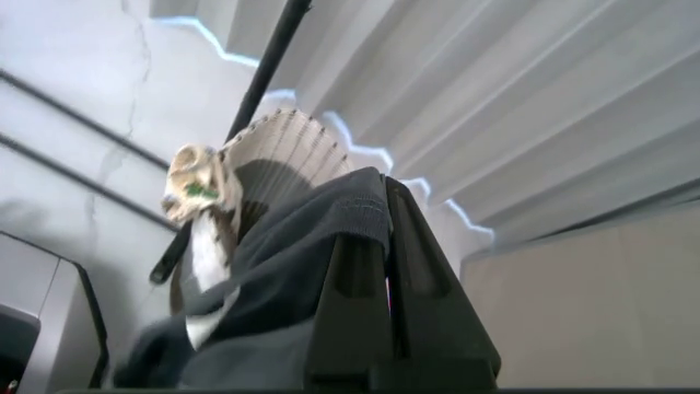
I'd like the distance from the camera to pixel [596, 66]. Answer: About 887 mm from the camera.
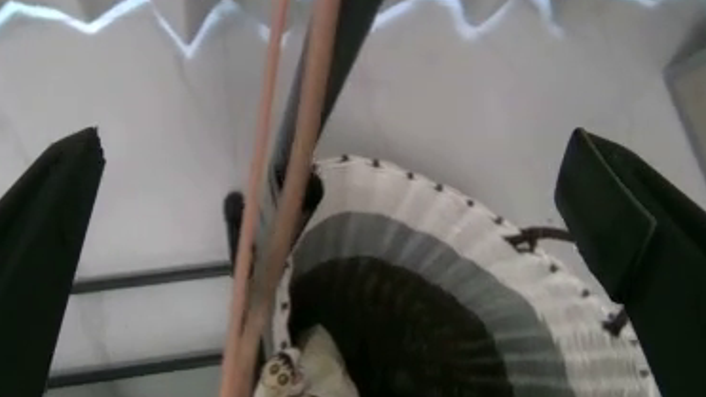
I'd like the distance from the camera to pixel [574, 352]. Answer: About 788 mm from the camera.
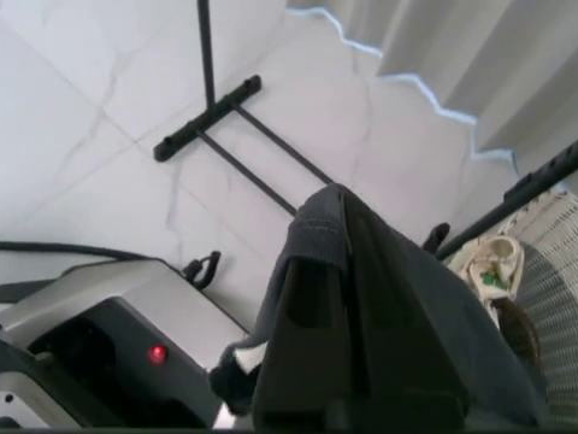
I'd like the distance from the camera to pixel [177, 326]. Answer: About 661 mm from the camera.
